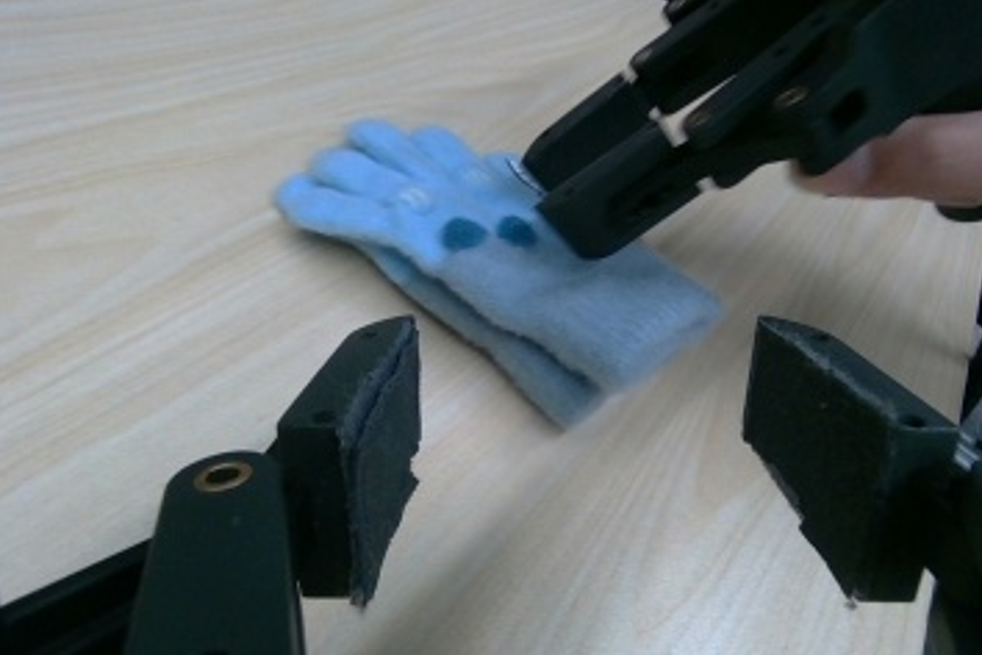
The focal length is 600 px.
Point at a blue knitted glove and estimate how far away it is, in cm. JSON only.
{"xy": [403, 192], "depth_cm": 18.2}
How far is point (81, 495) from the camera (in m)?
0.13
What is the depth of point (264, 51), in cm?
24.9
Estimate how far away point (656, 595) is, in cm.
15.1
